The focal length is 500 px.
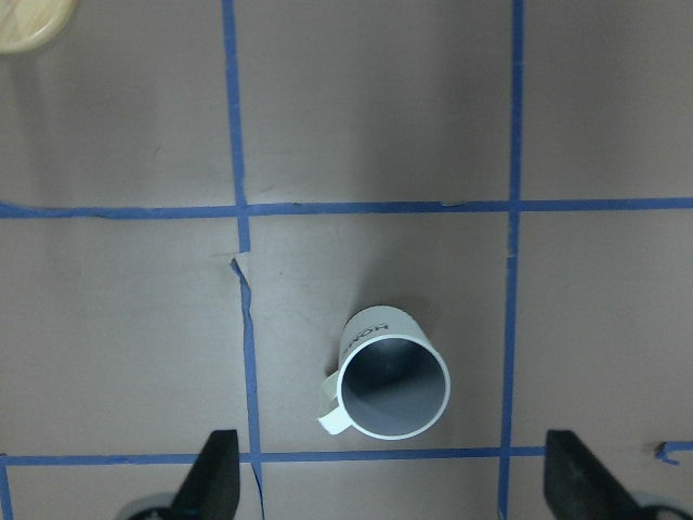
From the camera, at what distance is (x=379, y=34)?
418mm

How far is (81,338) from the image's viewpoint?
456 mm

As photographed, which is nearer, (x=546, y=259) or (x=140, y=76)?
(x=140, y=76)

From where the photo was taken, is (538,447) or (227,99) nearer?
(227,99)

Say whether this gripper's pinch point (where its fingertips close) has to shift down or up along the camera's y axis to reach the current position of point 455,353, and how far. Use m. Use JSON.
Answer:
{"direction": "down", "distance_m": 0.028}

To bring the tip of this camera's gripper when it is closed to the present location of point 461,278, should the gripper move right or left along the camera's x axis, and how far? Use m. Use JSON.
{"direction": "right", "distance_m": 0.090}

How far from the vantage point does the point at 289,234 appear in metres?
0.445

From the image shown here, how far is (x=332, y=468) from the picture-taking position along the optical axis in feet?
1.592

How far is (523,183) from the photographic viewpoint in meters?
0.443

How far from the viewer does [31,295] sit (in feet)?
1.469

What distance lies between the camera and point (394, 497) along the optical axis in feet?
1.615

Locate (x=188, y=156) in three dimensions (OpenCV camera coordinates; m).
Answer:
(-0.138, -0.091, 0.431)

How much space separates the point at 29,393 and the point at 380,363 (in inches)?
12.83

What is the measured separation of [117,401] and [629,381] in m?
0.483

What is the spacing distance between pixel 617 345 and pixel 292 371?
0.305 metres

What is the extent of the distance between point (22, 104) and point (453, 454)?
1.630 ft

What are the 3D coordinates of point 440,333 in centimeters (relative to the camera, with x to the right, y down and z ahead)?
(8.4, 6.6, 46.5)

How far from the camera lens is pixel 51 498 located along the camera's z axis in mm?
482

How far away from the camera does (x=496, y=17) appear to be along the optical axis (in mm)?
419

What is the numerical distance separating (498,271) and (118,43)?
1.244 feet

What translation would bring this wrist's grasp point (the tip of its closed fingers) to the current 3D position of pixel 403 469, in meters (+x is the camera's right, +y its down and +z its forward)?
(0.040, 0.144, 0.327)

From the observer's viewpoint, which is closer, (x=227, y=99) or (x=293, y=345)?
(x=227, y=99)

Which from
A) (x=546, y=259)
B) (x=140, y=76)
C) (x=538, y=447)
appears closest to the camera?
(x=140, y=76)

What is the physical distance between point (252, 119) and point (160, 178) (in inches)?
3.71

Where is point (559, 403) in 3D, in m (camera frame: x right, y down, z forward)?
(0.201, 0.135, 0.480)

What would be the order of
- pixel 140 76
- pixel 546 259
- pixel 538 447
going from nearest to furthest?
pixel 140 76 → pixel 546 259 → pixel 538 447

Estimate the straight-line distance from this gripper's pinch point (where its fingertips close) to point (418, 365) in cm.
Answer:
29.2
